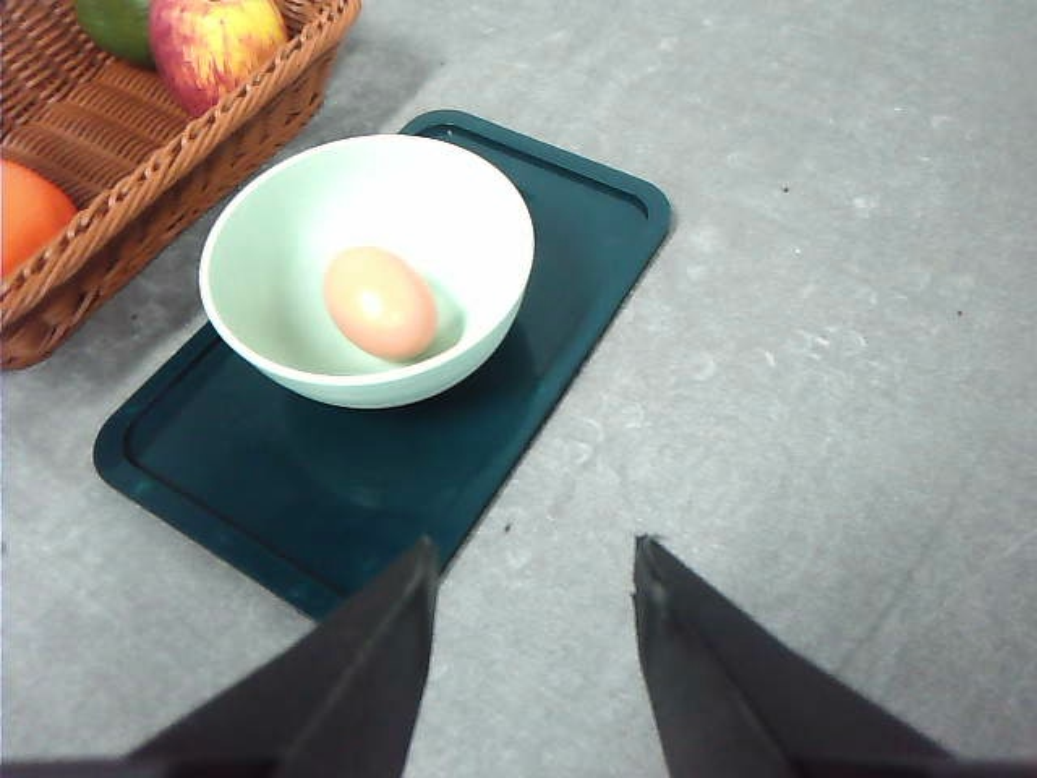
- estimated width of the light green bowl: 12.7 cm.
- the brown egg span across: 5.7 cm.
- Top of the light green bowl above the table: 6.7 cm.
